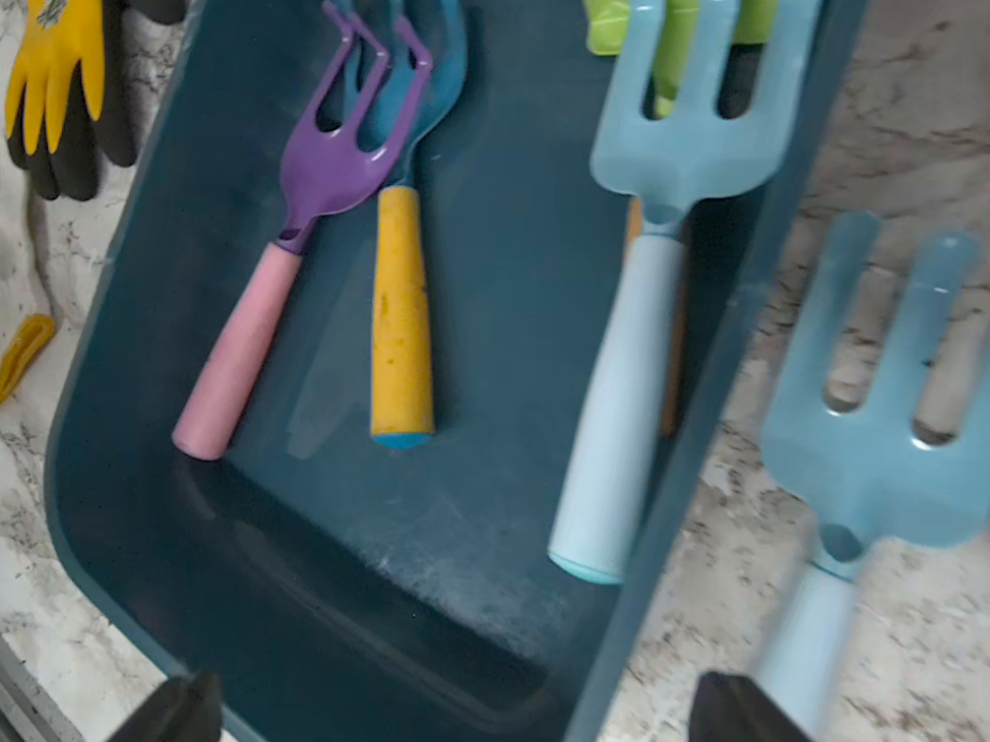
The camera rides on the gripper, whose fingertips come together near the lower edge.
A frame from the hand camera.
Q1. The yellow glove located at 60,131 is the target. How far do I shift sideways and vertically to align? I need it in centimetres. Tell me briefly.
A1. Just 22.2 centimeters left and 0.8 centimeters up.

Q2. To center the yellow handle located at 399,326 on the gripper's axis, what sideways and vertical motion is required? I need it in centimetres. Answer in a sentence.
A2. It's 1.6 centimeters left and 3.4 centimeters down.

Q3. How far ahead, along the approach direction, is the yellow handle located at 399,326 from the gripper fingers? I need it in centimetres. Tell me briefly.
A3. Approximately 18.6 centimeters.

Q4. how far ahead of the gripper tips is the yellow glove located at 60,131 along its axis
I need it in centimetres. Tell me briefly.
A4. Roughly 34.0 centimeters ahead of the tips.

